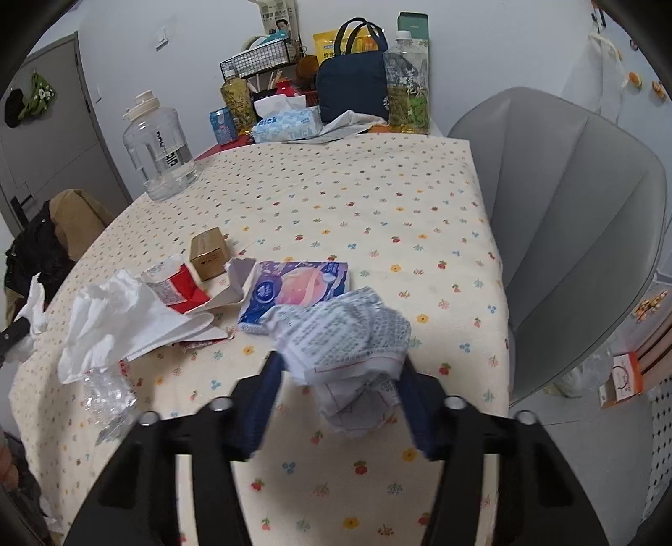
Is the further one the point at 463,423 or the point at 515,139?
the point at 515,139

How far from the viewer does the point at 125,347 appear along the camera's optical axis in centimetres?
11.7

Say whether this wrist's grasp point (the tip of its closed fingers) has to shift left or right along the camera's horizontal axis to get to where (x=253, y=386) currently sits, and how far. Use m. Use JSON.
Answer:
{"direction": "left", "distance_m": 0.031}

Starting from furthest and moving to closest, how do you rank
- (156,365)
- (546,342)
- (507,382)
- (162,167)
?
1. (162,167)
2. (546,342)
3. (156,365)
4. (507,382)

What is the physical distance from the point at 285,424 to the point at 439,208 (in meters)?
0.242

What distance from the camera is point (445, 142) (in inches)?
14.69

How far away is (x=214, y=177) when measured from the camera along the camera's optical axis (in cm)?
40.7

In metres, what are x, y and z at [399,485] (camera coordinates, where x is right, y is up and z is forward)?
(0.032, -0.100, 0.100)

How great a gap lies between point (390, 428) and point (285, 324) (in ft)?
0.261

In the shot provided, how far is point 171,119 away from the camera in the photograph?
1.067 feet

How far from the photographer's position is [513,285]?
0.445 m

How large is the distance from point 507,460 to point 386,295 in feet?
0.452

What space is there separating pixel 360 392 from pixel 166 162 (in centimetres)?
49.6

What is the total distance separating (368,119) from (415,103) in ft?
0.431

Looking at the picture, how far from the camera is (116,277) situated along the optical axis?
6.40 inches

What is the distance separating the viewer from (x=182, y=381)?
153 mm

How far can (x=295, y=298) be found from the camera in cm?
16.4

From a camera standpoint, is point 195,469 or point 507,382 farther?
point 507,382

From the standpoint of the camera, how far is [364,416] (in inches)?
4.46

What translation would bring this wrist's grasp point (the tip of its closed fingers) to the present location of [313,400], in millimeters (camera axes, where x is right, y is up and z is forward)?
(-14, -28, 10)

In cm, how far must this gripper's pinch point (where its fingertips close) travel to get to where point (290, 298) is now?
5.5

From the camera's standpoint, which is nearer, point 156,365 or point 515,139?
point 156,365

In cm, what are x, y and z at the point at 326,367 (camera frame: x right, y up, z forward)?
(-0.4, -2.9, 9.2)

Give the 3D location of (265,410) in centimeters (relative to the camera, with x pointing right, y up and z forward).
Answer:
(-2.6, -4.4, 8.4)

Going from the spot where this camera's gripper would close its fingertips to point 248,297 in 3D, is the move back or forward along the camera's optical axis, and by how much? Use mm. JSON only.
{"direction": "forward", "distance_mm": 41}

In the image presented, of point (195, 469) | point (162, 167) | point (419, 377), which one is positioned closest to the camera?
point (195, 469)

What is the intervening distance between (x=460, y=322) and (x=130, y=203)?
2.052 m
